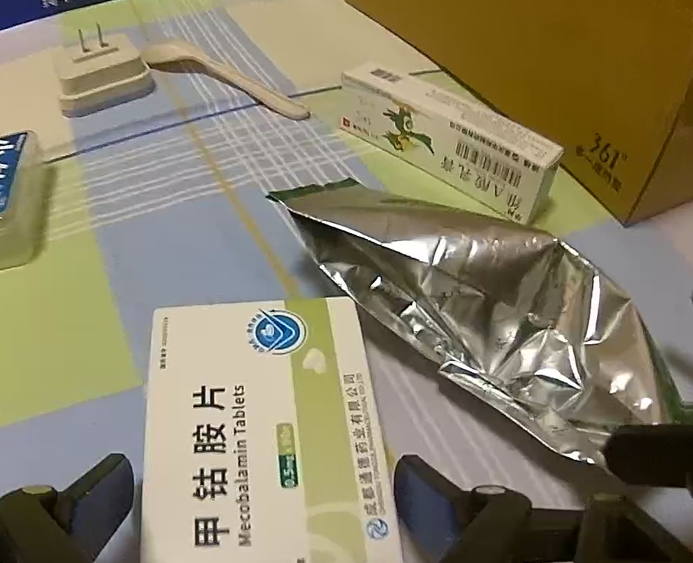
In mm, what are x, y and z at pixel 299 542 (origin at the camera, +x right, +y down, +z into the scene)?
(-10, 63, 119)

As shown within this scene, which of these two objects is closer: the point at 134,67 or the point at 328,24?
the point at 134,67

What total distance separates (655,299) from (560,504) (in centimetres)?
13.0

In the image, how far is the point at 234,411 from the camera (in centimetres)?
14.0

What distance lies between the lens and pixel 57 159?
27.4 cm

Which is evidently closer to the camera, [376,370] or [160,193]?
[376,370]

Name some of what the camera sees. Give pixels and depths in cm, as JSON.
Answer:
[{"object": "pale spoon", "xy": [227, 78], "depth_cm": 33.3}, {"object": "white tablet box", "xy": [263, 443], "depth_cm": 13.5}, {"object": "open cardboard box", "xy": [559, 24], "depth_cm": 26.4}, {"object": "plug adapter", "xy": [101, 71], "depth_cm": 29.4}]

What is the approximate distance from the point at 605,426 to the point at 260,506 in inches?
4.34

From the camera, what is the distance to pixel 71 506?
0.09 metres

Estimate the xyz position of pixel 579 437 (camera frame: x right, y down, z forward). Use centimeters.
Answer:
(7.7, 4.8, 15.7)

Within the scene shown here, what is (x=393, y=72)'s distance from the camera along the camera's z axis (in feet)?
0.95

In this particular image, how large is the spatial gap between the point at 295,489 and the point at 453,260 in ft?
0.31

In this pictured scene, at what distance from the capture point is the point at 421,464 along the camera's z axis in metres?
0.13

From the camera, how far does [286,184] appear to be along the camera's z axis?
0.27 m

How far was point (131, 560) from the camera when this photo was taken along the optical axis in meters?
0.14

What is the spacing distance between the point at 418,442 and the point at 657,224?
21.5 centimetres

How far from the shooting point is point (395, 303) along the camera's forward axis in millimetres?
187

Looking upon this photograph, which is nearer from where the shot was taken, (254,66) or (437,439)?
(437,439)
